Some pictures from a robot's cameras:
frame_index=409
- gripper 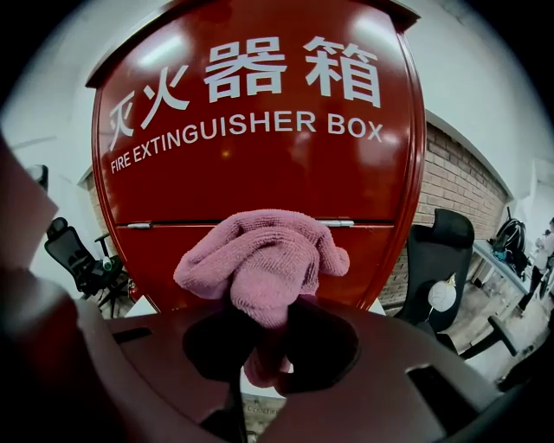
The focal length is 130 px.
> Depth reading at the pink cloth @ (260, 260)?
8.3 cm
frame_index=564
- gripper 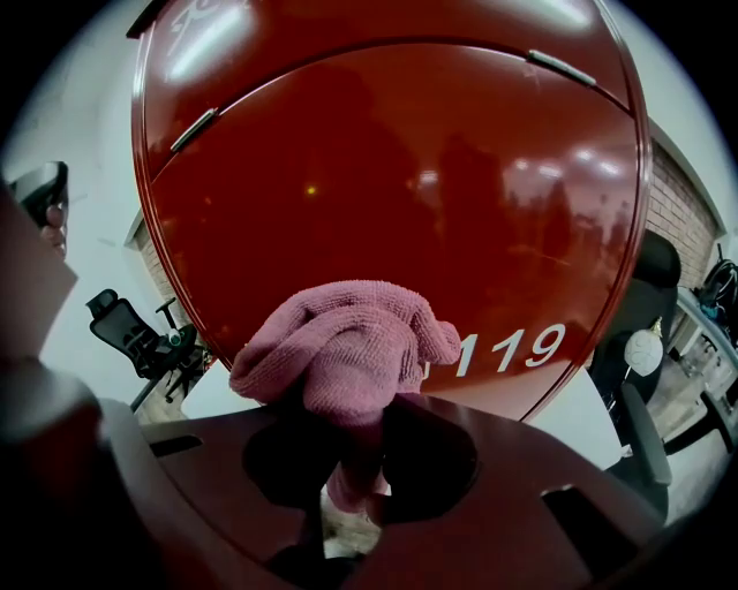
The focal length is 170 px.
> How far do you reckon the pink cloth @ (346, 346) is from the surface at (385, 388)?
2.8 cm
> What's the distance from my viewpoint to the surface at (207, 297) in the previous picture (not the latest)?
8.2 cm
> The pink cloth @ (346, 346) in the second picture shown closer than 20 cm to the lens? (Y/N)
Y
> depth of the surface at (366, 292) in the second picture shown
9.1 cm
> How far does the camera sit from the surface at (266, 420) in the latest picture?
5.6 cm
